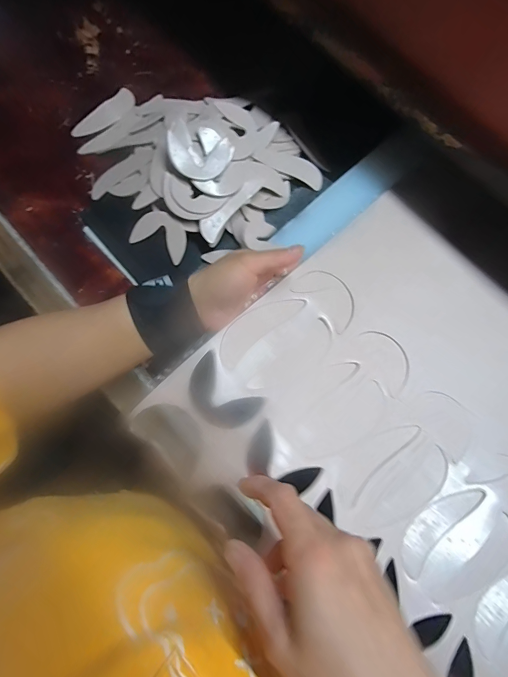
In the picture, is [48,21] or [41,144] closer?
[41,144]

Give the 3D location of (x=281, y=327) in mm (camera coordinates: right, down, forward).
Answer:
(26, -11, 327)

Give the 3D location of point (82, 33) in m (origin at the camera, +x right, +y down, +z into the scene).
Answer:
(-0.242, -0.431, 0.487)

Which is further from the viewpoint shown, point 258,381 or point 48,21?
point 48,21

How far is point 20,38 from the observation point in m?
0.475

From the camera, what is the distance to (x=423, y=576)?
0.292 m

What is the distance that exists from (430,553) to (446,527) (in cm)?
2.7

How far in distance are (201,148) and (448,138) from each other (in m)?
0.254

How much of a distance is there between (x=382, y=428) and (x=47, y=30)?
684 mm

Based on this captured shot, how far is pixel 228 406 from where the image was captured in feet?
0.967

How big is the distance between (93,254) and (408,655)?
0.443 m

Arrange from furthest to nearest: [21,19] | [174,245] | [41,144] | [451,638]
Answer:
[21,19] → [41,144] → [174,245] → [451,638]

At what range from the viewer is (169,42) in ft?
1.634

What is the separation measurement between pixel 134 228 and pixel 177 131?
11.6 cm

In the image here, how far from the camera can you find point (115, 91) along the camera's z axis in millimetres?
463

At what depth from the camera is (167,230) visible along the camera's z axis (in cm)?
39.9

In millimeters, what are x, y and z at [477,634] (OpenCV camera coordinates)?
(184, 244, 283)

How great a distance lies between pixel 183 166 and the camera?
1.206 ft

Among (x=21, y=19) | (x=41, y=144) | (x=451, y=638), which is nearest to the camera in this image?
(x=451, y=638)

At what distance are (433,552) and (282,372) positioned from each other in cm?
20.3

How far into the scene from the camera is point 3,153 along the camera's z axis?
17.52 inches

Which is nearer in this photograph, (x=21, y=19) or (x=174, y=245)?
(x=174, y=245)

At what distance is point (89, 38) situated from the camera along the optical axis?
0.487 meters
